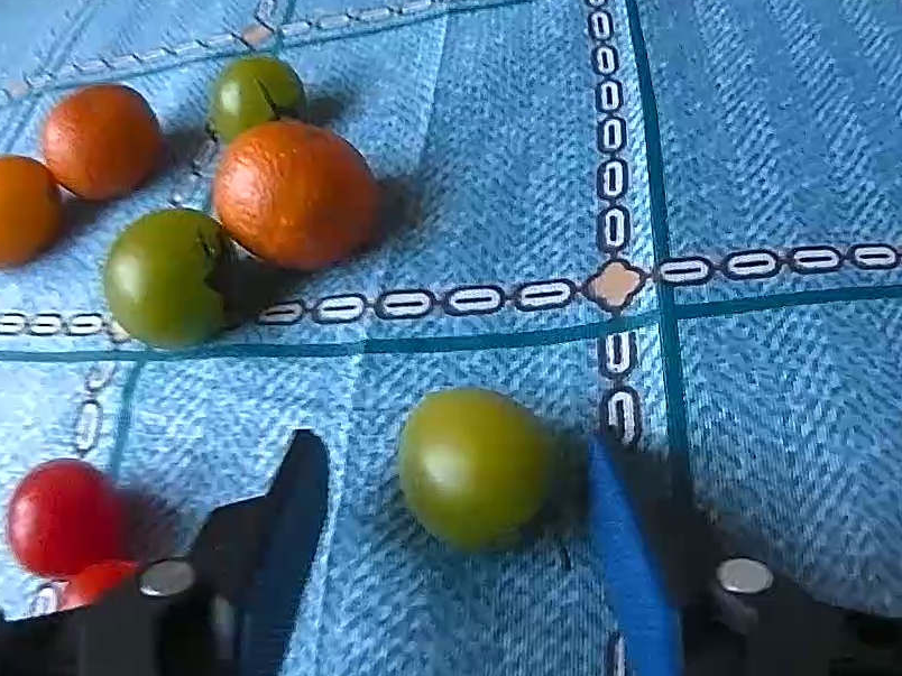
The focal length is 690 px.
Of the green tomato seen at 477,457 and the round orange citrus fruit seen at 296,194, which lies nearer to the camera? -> the green tomato
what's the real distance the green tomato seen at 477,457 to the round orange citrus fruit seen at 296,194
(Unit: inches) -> 2.9 inches
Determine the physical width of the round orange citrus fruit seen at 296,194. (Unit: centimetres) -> 4.0 centimetres
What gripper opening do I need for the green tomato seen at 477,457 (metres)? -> 0.026 metres
